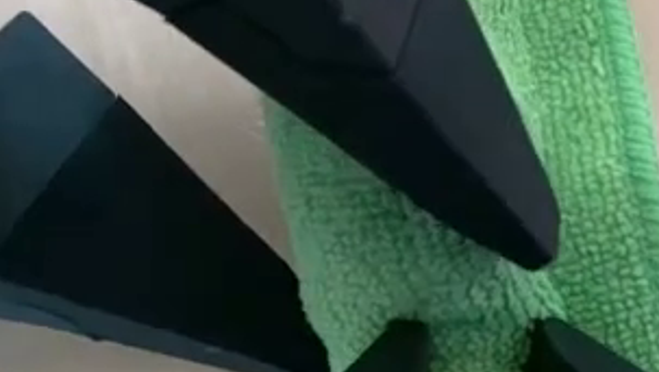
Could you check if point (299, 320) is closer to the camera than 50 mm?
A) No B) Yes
A) No
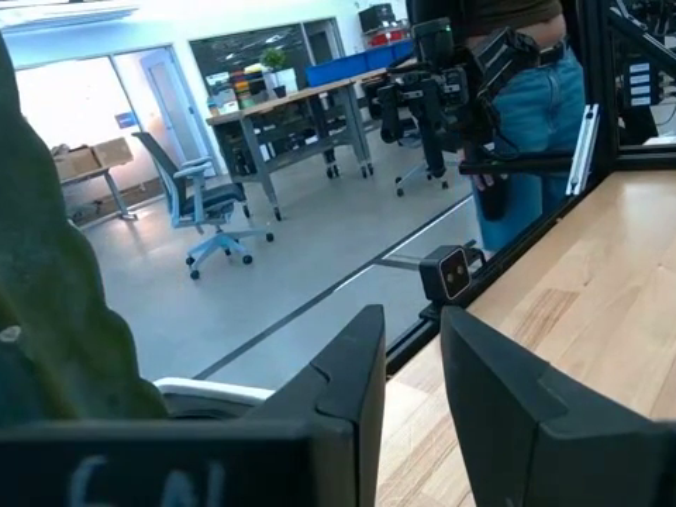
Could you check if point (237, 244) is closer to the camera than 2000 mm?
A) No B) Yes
A) No
